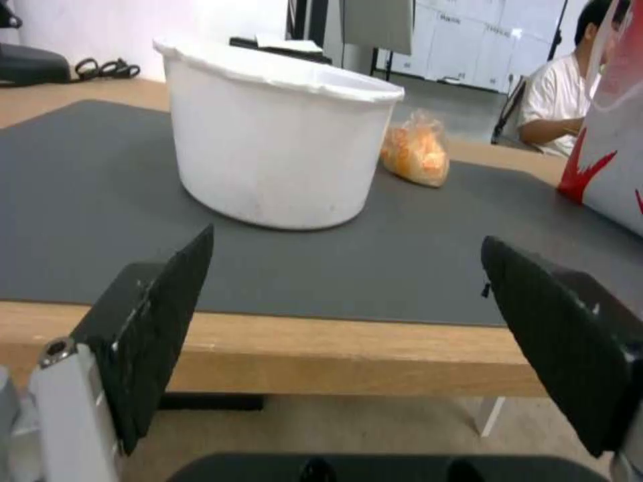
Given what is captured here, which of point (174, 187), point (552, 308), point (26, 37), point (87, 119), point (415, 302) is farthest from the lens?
point (26, 37)

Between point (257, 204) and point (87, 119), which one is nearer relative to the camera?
point (257, 204)

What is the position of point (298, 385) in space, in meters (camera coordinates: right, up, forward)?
(-0.014, -0.064, 0.191)

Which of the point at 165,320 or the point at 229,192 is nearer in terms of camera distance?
the point at 165,320

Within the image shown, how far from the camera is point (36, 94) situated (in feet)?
1.527

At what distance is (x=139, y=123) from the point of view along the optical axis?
44.1 cm

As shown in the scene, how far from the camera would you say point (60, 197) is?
258mm

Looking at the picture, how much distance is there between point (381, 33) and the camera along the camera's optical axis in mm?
1755

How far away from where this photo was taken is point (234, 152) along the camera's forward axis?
0.814 ft

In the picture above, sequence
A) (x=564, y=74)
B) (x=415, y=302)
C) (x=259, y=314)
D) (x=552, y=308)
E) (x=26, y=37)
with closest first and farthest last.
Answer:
(x=552, y=308) → (x=259, y=314) → (x=415, y=302) → (x=26, y=37) → (x=564, y=74)

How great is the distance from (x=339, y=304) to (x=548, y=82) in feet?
7.079

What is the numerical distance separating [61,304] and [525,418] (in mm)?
1518

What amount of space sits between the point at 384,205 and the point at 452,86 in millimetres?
3024

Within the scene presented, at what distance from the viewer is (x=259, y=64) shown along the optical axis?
1.332 feet

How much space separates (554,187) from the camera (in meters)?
0.592

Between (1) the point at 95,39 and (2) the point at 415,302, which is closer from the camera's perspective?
(2) the point at 415,302

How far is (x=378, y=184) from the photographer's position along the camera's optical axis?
42.5 centimetres

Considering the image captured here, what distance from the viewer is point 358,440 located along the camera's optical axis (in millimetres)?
1086

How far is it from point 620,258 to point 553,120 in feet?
5.709

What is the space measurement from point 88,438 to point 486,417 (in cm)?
134.5

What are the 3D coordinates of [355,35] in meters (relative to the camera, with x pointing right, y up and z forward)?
(0.199, 0.899, 1.878)

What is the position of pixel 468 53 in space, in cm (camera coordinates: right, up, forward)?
(125.1, 120.2, 274.4)

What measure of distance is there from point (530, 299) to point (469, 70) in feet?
10.363
